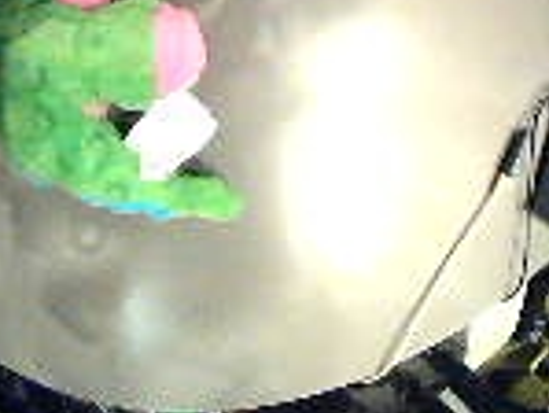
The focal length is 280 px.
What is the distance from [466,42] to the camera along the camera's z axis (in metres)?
0.18

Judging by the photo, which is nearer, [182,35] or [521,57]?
[182,35]

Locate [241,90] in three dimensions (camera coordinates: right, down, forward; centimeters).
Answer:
(-2.2, -6.6, 15.6)

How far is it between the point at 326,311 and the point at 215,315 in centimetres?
8.6

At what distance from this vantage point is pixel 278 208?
0.19 metres

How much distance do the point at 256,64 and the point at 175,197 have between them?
0.286ft

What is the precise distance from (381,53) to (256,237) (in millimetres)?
157

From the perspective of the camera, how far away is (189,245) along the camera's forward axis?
0.18 m

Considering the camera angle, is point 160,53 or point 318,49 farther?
point 318,49

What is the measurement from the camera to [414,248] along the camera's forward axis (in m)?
0.25

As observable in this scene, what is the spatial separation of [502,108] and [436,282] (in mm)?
206

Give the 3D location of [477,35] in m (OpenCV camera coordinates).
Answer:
(0.198, -0.152, 0.183)

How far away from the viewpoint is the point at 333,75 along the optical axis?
0.17 m

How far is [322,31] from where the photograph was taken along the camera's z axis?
0.15 m

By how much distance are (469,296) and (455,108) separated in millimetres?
254

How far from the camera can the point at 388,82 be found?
0.583ft

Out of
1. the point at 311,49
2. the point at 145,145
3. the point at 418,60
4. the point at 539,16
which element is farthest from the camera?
the point at 539,16

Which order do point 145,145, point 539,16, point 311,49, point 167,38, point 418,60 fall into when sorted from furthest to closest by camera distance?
1. point 539,16
2. point 418,60
3. point 311,49
4. point 145,145
5. point 167,38

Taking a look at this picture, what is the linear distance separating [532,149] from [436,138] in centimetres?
19.0

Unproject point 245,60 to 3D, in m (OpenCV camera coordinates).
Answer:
(-0.021, -0.082, 0.149)

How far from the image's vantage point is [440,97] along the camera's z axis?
19.6 cm

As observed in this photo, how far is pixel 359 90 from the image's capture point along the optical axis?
174 mm

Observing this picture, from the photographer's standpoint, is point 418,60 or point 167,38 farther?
point 418,60
